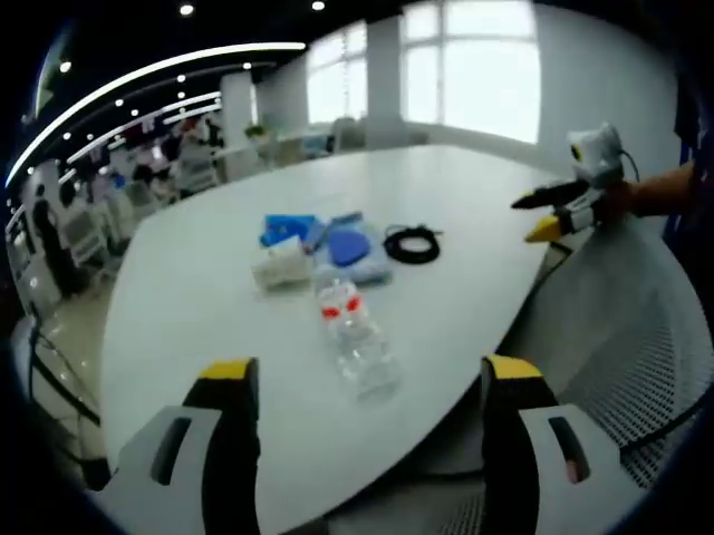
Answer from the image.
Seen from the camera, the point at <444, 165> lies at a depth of 1.114m.
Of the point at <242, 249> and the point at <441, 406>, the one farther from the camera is the point at <242, 249>.
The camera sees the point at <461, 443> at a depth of 0.164m.
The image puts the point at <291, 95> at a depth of 4.046m.
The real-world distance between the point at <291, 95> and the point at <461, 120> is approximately 3.863m.
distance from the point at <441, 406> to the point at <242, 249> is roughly 0.459m
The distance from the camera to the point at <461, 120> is 2.152m.
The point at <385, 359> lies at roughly 0.249m from the camera.
